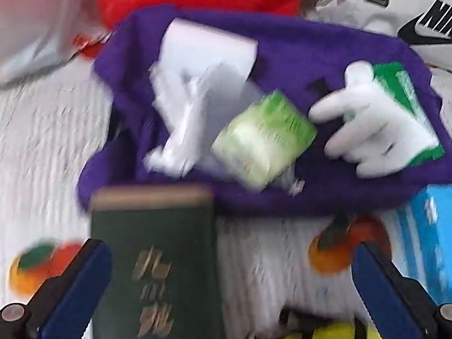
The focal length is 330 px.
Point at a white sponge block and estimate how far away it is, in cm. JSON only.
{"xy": [208, 44], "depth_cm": 27.3}
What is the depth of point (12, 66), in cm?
26.4
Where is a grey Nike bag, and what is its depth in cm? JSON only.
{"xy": [417, 5], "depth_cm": 33.1}
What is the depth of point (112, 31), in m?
0.346
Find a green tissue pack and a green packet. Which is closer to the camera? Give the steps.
Green tissue pack: at (264, 142), depth ≈ 25.9 cm
Green packet: at (406, 96), depth ≈ 33.2 cm
Compare the depths: 25.9 < 33.2
Closer: green tissue pack
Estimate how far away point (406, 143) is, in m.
0.288
